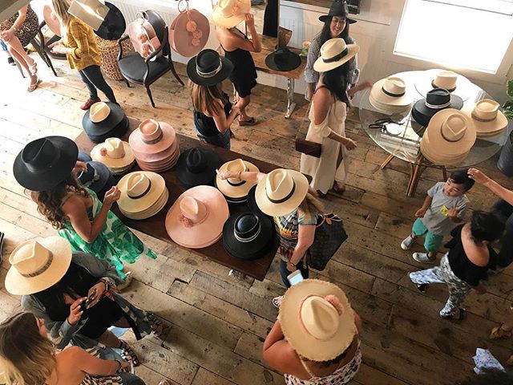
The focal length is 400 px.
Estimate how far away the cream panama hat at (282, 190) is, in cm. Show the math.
Endpoints: (254, 193), (307, 192)
True span ≈ 31.6 cm
Span in pixels = √((307 - 254)² + (193 - 192)²) = 53 px
Depth = focal length × true span / span in pixels = 400 × 31.6 / 53 = 238.5 cm
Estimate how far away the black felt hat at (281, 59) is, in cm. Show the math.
Endpoints: (265, 59), (302, 59)
True span ≈ 37.7 cm
Span in pixels = 302 - 265 = 37 px
Depth = focal length × true span / span in pixels = 400 × 37.7 / 37 = 407.6 cm
